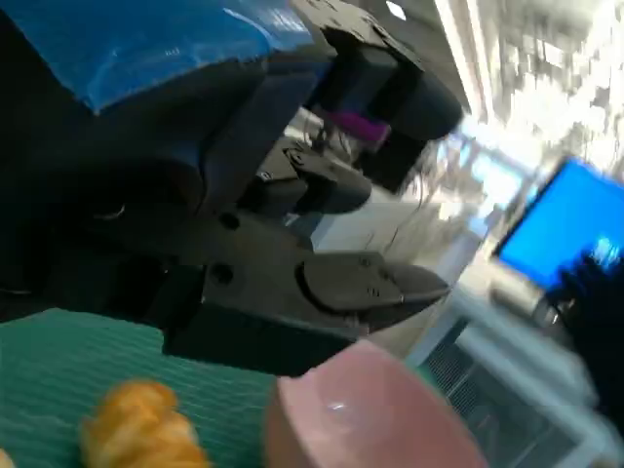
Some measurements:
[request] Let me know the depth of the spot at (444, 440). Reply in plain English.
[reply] It's roughly 34.9 centimetres from the lens.
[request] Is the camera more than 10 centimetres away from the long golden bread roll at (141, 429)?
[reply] yes
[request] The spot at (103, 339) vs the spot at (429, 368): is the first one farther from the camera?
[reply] no
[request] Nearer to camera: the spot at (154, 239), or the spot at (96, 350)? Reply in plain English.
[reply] Closer: the spot at (154, 239)
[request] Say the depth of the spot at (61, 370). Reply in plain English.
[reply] Somewhere near 28.8 centimetres.
